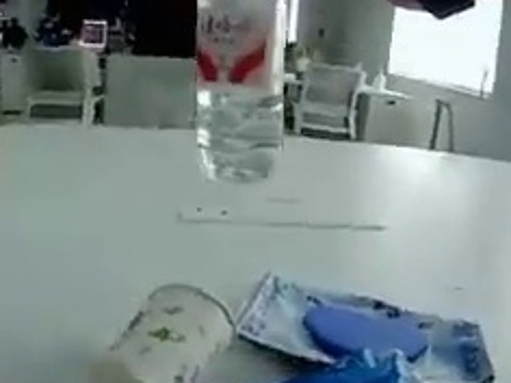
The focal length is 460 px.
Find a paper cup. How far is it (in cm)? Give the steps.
Pixel: (180, 329)
Edge pixels: (120, 335), (194, 380)
Size in pixels = sqrt((194 - 120)^2 + (380 - 335)^2) = 87 px
True size: about 5.2 cm
Distance from the camera = focal length * true size / size in pixels = 460 * 5.2 / 87 = 27.5 cm
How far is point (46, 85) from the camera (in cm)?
277.2
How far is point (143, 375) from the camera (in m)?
0.242
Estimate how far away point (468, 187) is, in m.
0.894
